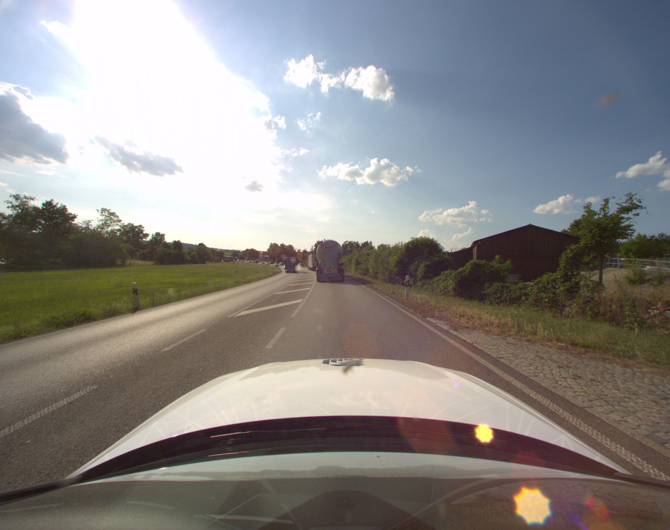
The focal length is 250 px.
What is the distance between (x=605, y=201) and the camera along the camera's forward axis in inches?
290

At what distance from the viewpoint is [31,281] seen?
990 inches

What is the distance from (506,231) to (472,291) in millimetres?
29040

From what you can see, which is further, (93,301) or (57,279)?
(57,279)

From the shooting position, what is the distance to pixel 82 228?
56.8m

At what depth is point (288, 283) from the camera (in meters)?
22.0

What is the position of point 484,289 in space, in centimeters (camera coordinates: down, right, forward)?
(107, 600, 1038)

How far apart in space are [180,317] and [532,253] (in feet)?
130

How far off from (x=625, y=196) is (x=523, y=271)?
103 feet

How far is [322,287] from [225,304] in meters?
7.77

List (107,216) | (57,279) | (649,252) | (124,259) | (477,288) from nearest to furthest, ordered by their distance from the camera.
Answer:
(477,288), (57,279), (649,252), (107,216), (124,259)

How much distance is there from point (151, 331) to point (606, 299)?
11794 millimetres

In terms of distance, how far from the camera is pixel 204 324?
6.77 m

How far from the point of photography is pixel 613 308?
21.9 feet

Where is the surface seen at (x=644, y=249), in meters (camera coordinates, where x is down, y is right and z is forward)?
(-2.32, 49.51, 40.71)

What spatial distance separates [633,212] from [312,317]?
9.21 meters

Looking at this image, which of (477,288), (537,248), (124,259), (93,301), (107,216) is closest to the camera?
(477,288)

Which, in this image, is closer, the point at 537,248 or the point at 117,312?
the point at 117,312

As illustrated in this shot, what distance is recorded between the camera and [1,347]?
16.8 ft

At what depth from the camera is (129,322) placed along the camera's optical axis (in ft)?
23.8

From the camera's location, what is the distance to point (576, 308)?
24.1 ft

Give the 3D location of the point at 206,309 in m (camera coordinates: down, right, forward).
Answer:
(1.63, -4.81, 9.05)

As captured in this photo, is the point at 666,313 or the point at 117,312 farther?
the point at 117,312
